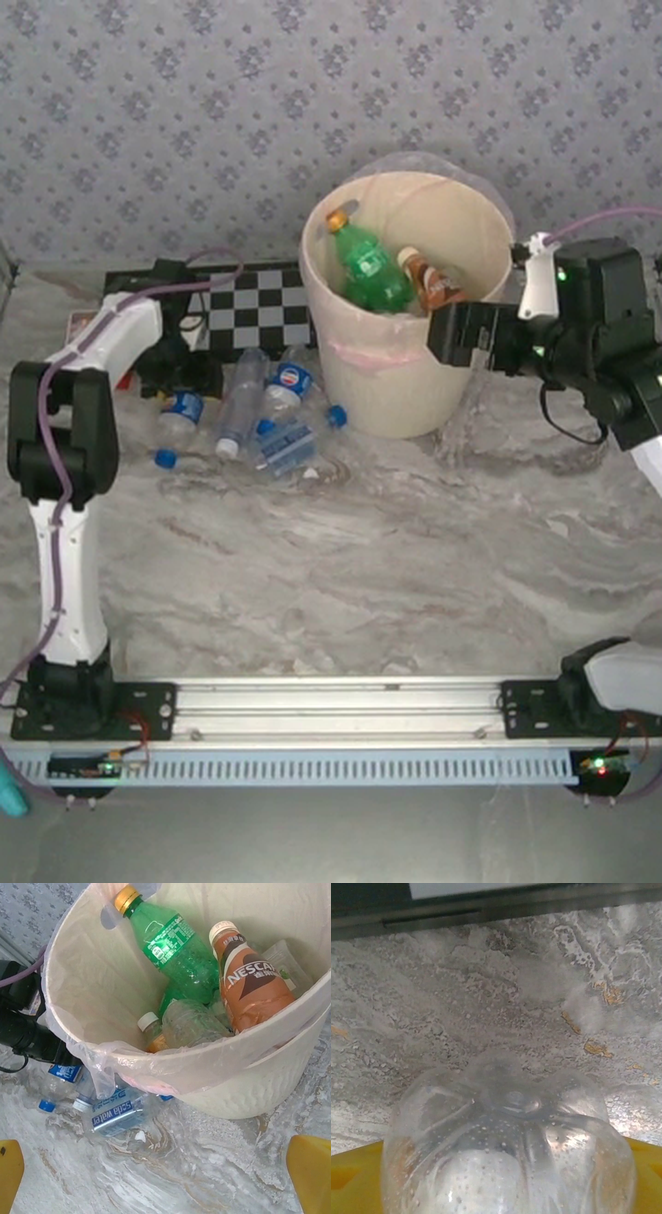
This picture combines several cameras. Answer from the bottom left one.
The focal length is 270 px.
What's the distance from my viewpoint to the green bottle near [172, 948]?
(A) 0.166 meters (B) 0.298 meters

B

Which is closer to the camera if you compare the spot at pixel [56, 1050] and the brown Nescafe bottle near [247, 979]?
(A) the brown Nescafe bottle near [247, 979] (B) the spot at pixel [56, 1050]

A

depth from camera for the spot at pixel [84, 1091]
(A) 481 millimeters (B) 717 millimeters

A

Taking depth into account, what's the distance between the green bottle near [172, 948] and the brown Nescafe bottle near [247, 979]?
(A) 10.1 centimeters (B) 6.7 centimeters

A

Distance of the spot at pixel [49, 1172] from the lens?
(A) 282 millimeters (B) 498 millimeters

B

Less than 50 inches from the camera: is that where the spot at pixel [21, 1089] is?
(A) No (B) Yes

B

